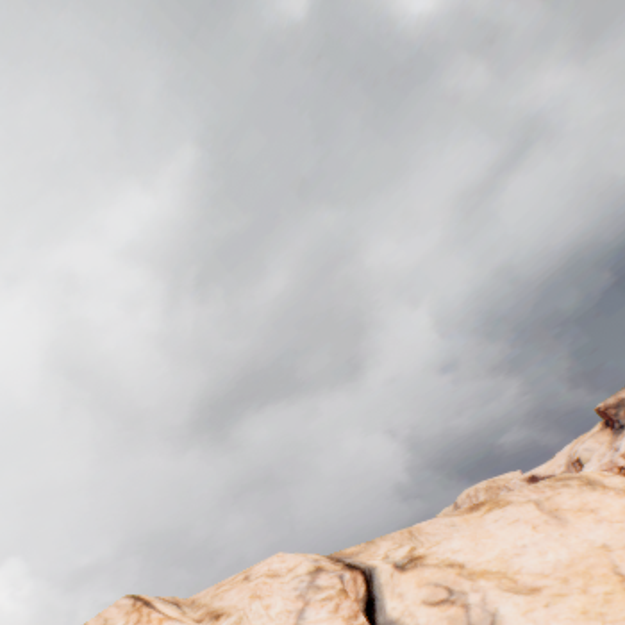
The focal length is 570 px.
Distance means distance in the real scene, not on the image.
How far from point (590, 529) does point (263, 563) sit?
589 centimetres

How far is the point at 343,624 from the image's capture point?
24.7ft

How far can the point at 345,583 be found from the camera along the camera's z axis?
8.70m

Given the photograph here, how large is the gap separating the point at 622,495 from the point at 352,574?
242 inches

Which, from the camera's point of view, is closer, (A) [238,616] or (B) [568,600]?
(A) [238,616]

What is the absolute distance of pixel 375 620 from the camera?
8549mm

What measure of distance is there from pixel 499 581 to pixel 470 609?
81 centimetres

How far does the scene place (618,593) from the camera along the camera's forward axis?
8.76 m

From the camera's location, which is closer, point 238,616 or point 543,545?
point 238,616

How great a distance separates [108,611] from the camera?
7.39 m

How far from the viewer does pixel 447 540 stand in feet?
34.8

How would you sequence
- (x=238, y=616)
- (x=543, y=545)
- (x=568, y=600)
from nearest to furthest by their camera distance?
(x=238, y=616), (x=568, y=600), (x=543, y=545)

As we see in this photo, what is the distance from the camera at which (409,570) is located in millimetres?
9695

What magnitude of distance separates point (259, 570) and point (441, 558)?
329 centimetres

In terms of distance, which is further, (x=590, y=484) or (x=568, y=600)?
(x=590, y=484)

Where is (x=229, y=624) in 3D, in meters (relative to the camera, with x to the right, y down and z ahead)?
(-1.10, 4.19, 6.95)

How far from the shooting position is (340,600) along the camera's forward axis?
8.04 metres

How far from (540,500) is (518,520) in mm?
1044

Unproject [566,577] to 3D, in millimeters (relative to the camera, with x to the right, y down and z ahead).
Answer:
(3942, 4289, 9182)

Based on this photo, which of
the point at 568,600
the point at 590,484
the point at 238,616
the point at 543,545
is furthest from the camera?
the point at 590,484

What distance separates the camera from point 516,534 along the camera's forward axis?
418 inches

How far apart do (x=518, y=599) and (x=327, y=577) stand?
2.93 m

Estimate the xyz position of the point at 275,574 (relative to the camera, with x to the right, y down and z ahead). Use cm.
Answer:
(-60, 427, 865)
